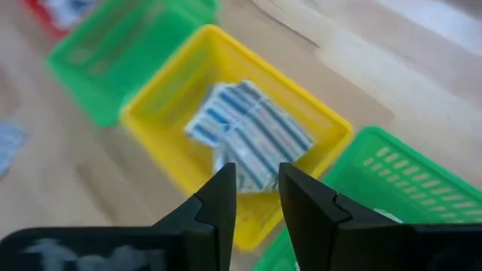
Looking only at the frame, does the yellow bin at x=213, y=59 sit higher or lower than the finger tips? The yellow bin at x=213, y=59 is higher in the frame.
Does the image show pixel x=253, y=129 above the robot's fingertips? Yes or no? Yes.
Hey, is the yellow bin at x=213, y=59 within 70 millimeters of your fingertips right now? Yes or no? No.
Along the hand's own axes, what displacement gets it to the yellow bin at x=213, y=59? Shift 37 millimeters to the left, 40 millimeters up and 152 millimeters forward.
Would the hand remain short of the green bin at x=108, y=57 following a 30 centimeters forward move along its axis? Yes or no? No.
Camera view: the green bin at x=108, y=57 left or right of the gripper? Pretty sure it's left.
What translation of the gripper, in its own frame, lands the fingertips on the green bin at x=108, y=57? In the tool frame, the offset from the fingertips to the green bin at x=108, y=57 is 163 millimeters to the left, 40 millimeters up and 197 millimeters forward.
